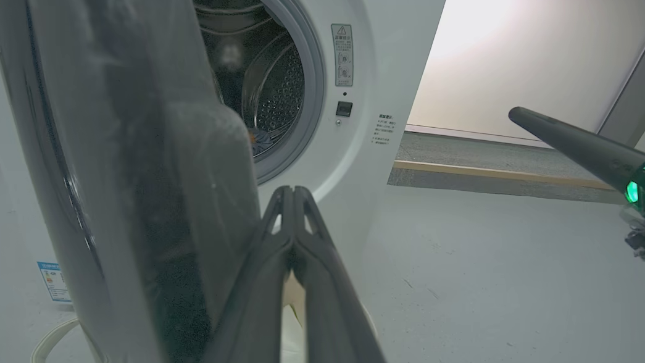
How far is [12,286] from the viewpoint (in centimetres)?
62.8

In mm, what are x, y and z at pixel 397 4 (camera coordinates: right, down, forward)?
(95, -223, 374)

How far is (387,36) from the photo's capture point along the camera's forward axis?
399 millimetres

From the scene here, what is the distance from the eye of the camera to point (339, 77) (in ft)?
1.417

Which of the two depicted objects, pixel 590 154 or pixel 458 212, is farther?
pixel 458 212

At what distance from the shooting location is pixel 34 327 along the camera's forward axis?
22.28 inches

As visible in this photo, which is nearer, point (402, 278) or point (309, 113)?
point (309, 113)

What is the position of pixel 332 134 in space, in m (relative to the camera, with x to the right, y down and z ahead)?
(0.016, -0.074, 0.483)

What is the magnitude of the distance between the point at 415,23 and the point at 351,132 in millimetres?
177

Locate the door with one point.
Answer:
(111, 163)

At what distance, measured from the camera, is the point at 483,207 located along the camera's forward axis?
117.1 centimetres

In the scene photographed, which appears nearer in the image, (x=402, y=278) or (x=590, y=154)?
(x=590, y=154)

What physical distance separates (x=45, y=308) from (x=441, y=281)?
928 mm

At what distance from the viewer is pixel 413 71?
1.380 ft

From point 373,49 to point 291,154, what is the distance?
203 mm

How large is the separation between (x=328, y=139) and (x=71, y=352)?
0.625 m

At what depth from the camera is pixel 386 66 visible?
0.423m

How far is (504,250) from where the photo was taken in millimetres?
976
